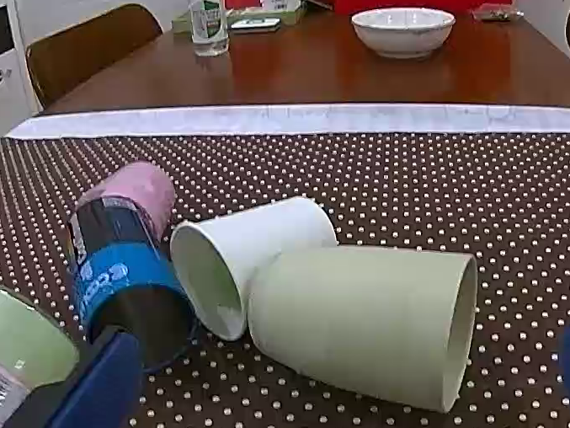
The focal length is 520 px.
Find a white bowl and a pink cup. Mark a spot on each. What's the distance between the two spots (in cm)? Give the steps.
White bowl: at (397, 34), depth: about 77.4 cm
Pink cup: at (140, 182), depth: about 37.4 cm
Offset in the image plane: about 32.2 cm
Depth offset = 77.4 - 37.4 = 40.0 cm
Total distance = sqrt(offset in the image plane^2 + depth offset^2) = sqrt(32.2^2 + 40.0^2) = 51.4 cm
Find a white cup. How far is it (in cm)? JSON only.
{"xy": [238, 247], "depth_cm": 28.2}
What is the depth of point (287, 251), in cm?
27.7
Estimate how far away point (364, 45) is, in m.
0.898
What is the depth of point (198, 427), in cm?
24.6
